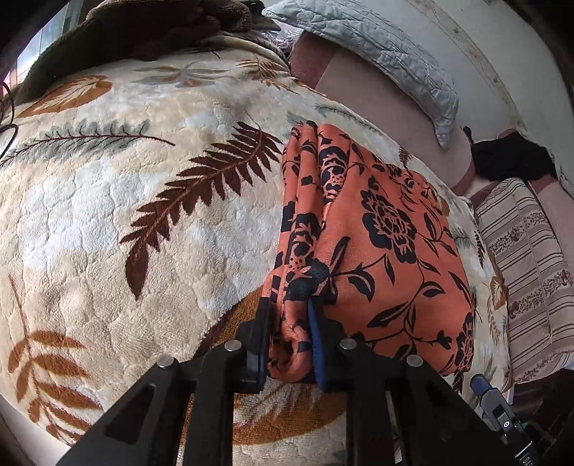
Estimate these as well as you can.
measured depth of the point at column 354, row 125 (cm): 40.1
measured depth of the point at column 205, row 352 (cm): 10.7
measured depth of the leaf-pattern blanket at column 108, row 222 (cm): 10.9
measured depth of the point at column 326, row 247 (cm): 13.7
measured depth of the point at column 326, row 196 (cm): 16.2
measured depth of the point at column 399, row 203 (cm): 20.2
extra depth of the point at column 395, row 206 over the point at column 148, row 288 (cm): 8.6
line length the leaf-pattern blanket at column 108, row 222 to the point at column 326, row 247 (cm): 14.6
